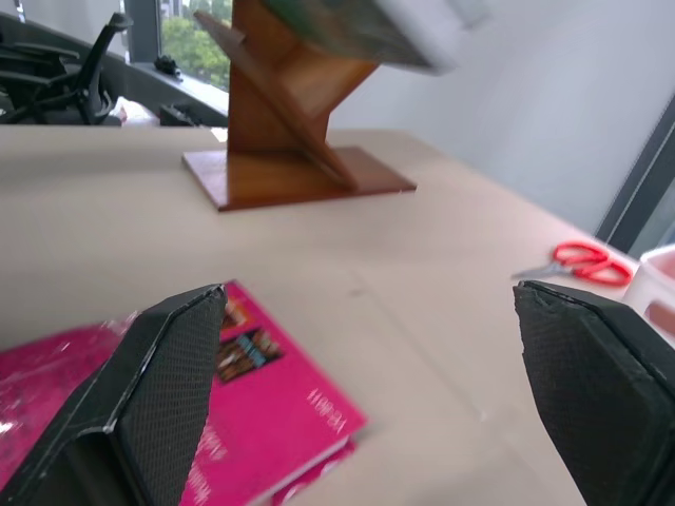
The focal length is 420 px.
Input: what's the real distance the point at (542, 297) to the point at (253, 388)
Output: around 6.9 inches
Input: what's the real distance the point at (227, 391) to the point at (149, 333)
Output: around 6.4 inches
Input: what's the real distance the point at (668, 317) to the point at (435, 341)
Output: around 6.0 inches
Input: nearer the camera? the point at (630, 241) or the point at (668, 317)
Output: the point at (668, 317)
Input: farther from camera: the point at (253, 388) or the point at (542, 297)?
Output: the point at (253, 388)
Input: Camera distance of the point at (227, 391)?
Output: around 8.7 inches
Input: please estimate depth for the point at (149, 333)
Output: around 2.8 inches
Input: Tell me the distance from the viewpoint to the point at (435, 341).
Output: around 11.9 inches
